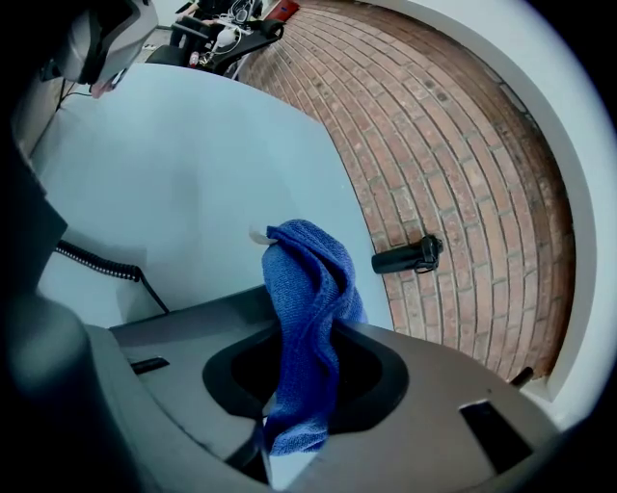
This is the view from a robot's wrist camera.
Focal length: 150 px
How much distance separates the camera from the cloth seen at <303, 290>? 9.2cm
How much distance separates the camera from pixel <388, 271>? 41.5cm
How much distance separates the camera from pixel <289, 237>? 10.3cm
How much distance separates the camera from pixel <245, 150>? 23.1cm
